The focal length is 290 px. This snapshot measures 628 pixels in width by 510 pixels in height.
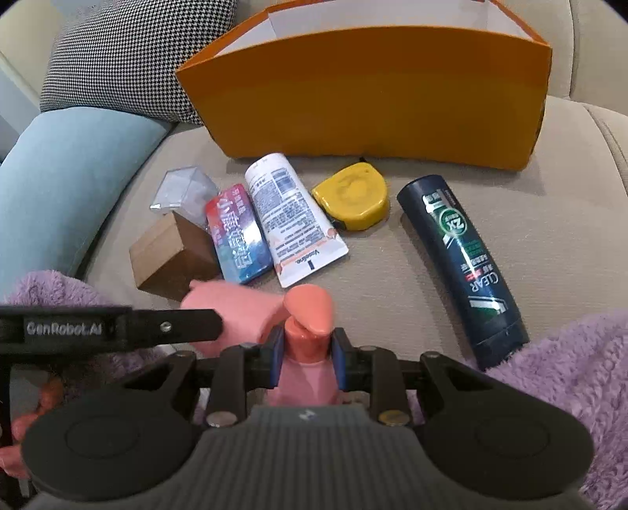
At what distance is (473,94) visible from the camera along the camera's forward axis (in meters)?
0.13

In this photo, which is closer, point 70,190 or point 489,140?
point 489,140

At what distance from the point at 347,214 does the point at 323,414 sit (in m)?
0.15

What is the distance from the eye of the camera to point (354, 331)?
0.18m

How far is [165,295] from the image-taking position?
0.21 meters

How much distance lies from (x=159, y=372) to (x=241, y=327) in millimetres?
70

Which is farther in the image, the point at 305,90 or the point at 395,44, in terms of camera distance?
the point at 305,90

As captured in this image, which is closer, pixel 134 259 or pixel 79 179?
pixel 134 259

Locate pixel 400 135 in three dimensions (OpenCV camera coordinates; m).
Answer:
(0.066, -0.099, 0.184)

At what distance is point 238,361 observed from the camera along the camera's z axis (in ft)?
0.27

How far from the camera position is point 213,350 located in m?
0.15

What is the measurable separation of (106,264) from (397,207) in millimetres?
327

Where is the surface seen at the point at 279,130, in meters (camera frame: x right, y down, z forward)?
(-0.022, -0.117, 0.214)

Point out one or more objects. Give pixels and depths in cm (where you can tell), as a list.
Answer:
- yellow tape measure (353, 196): 18.8 cm
- orange box (365, 98): 16.4 cm
- clear cube (185, 192)
- dark shampoo bottle (463, 263): 14.3 cm
- purple fluffy blanket (569, 373)
- white tube (294, 218): 20.0 cm

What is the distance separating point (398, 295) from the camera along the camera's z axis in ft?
0.57

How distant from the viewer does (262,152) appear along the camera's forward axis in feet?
0.80

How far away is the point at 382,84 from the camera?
149mm

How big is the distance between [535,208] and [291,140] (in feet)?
0.65
